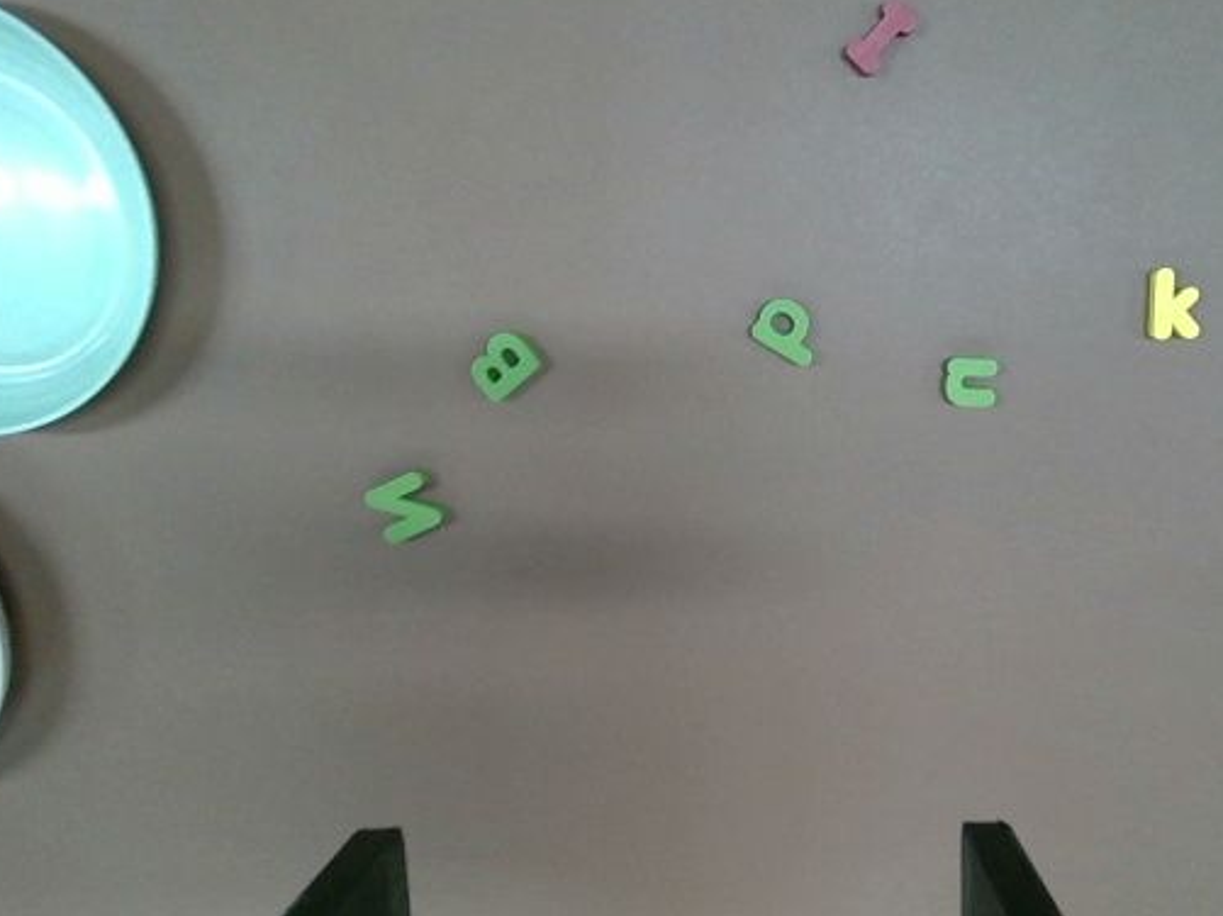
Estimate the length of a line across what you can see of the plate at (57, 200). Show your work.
True span: about 16.1 cm
Edges: (60, 54), (60, 417)
Span in pixels = 417 - 54 = 363 px
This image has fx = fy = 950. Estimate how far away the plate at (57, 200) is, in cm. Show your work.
Depth = focal length * true span / span in pixels = 950 * 16.1 / 363 = 42.1 cm
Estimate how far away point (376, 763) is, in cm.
51.3
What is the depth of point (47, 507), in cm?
48.1
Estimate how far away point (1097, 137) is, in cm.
43.4
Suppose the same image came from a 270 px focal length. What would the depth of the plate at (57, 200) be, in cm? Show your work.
Depth = focal length * true span / span in pixels = 270 * 16.1 / 363 = 12.0 cm
